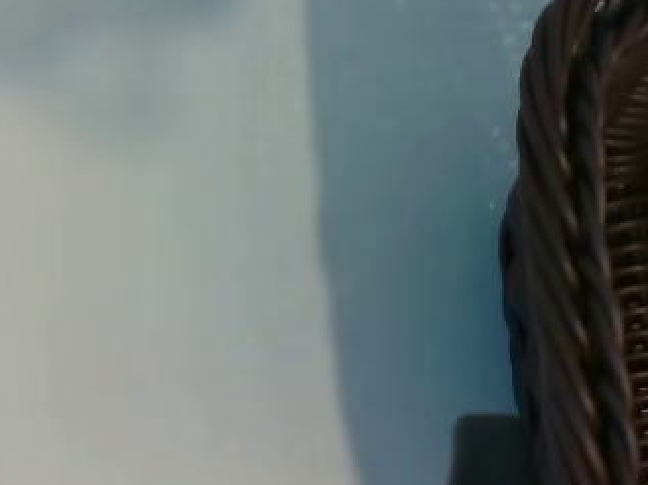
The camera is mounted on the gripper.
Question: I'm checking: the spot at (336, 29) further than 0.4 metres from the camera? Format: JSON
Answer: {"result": false}

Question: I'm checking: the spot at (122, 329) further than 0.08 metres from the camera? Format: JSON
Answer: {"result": true}

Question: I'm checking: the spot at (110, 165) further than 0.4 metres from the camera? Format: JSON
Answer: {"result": false}

